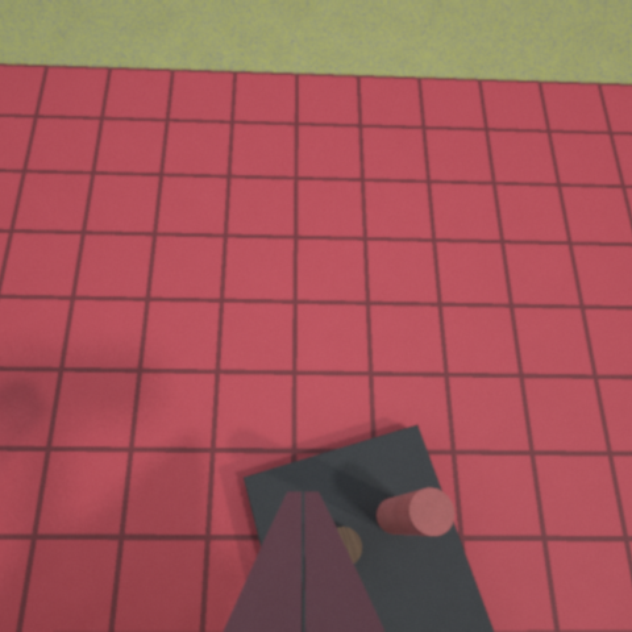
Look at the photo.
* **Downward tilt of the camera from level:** 69 degrees
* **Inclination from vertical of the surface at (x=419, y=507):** 90 degrees
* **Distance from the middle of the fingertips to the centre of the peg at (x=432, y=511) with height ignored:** 4.2cm
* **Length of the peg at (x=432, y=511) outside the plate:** 6.1cm
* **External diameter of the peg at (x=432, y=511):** 1.4cm
